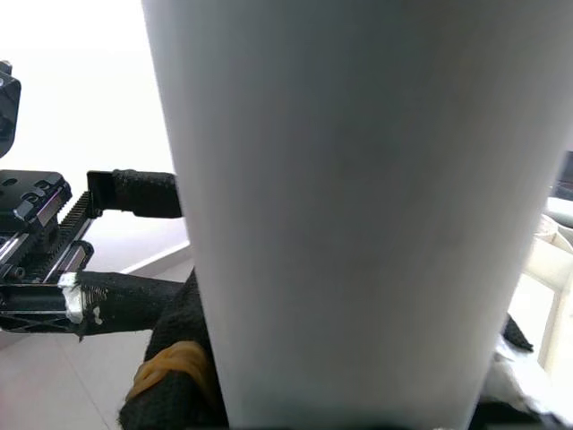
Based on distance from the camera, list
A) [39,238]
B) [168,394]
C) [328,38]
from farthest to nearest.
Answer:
[39,238]
[168,394]
[328,38]

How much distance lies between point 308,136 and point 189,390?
0.163ft

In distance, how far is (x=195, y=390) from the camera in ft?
0.212

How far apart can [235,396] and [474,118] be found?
0.058 meters

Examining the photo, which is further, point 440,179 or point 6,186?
point 6,186

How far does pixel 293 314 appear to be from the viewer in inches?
2.12

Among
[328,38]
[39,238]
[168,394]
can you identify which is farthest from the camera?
[39,238]

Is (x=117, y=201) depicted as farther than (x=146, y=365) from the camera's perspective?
Yes

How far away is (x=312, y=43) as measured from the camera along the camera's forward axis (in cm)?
4.1

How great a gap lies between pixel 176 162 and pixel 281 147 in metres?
0.020

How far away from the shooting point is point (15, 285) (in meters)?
0.128

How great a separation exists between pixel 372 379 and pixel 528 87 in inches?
1.83

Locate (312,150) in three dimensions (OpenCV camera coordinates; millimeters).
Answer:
(3, -8, 45)

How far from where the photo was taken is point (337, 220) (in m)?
0.047

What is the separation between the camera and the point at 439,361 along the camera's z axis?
0.187 feet

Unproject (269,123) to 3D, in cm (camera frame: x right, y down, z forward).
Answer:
(-0.2, -1.1, 4.5)

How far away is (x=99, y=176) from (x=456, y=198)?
15.8 cm

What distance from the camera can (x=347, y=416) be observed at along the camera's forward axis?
2.39 inches

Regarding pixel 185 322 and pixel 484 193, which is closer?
pixel 484 193

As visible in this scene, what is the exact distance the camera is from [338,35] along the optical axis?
40 mm

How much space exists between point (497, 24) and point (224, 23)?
0.101ft

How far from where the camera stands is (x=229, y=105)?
46 mm

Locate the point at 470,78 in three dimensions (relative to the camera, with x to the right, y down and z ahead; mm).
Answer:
(21, -15, 41)
